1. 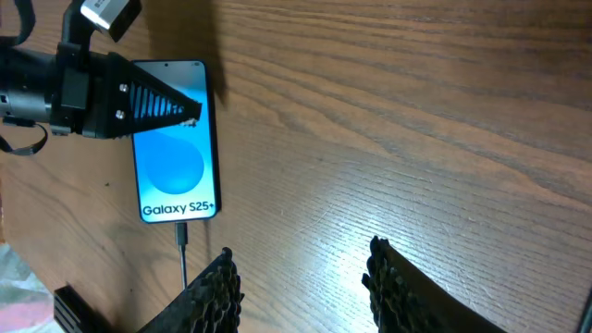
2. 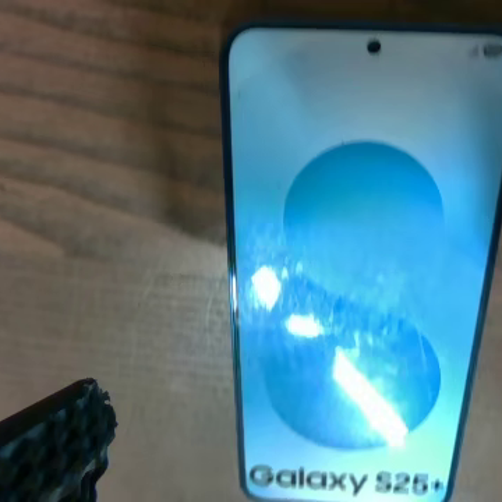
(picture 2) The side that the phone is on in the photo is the right.
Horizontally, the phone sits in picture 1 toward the left.
